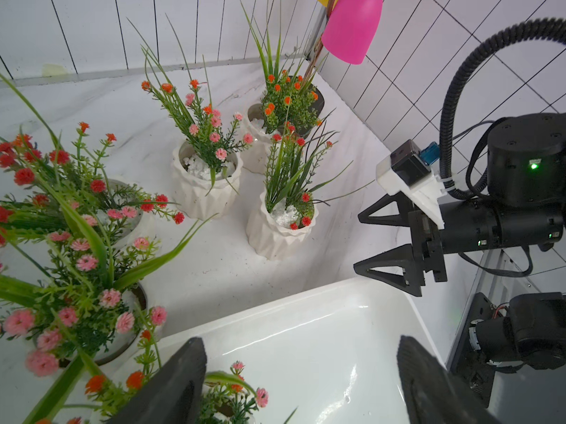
Is the potted gypsophila at pixel (x=293, y=158) left or right of the gripper, and by how much? -> Looks like 0.2 cm to the left.
Looking at the image, how far left or right of the fingertips is the pot at pixel (x=201, y=202)? -> 12.2 cm to the left to line up with the pot at pixel (x=201, y=202).
What's the along-axis gap between the gripper tips and the potted gypsophila at pixel (x=293, y=158)? -> 22.8 cm forward.
Along the tool's pointing axis, how far past the tip is the pot at pixel (x=201, y=202)? -> I'd say 22.0 cm.
